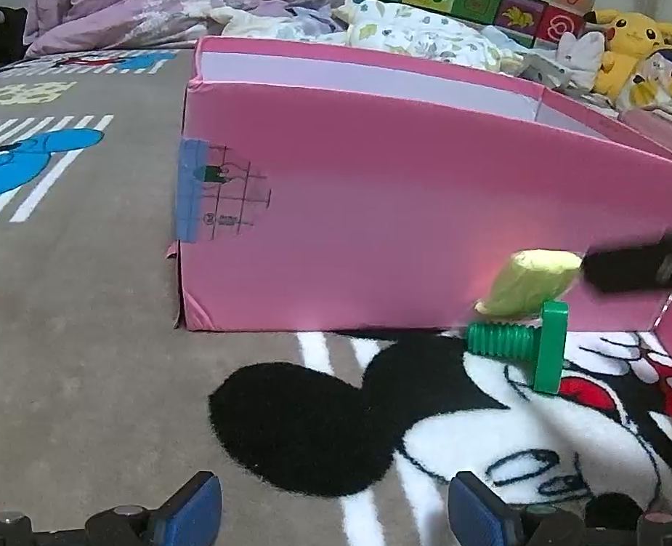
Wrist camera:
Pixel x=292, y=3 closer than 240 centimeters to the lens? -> Yes.
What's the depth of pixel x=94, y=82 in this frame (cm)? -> Approximately 72.1 centimeters.
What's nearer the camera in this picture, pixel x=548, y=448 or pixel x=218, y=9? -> Pixel x=548, y=448.
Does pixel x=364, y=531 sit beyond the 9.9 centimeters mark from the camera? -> Yes.
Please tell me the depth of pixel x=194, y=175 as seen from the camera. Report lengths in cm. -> Approximately 19.8 centimeters.
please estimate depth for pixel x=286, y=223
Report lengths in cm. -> Approximately 21.6 centimeters.
